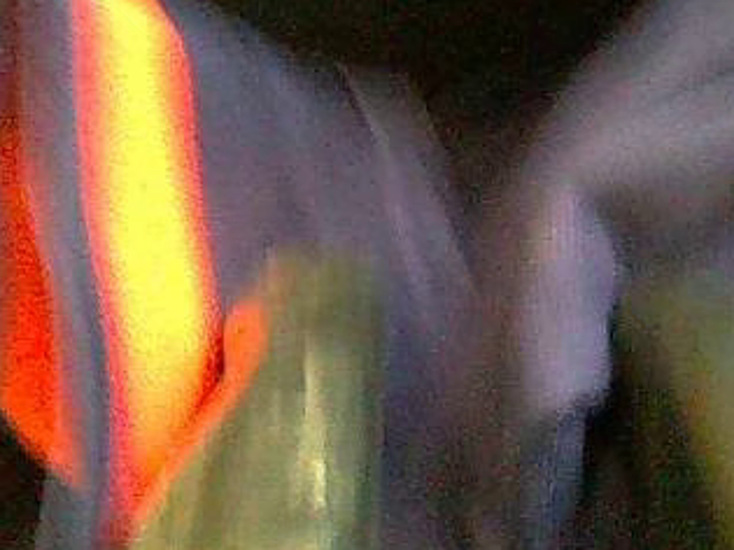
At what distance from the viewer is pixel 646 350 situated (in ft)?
0.25

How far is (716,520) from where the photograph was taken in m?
0.06

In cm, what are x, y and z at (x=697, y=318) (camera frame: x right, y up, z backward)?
(2.7, -0.3, -7.6)

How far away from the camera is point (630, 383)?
0.08 metres

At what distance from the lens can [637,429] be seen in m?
0.08

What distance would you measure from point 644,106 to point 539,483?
0.143 feet

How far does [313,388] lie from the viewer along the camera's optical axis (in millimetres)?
70

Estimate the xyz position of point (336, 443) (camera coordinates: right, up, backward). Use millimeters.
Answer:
(-2, -12, -67)

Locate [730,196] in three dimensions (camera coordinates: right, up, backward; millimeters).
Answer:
(38, 8, -97)

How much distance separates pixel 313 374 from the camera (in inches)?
2.79

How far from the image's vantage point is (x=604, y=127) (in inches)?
4.04

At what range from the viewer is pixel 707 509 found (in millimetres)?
66

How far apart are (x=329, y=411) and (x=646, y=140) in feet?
0.16

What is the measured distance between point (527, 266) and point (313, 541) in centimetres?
4.0

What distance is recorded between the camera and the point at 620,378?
8.3cm
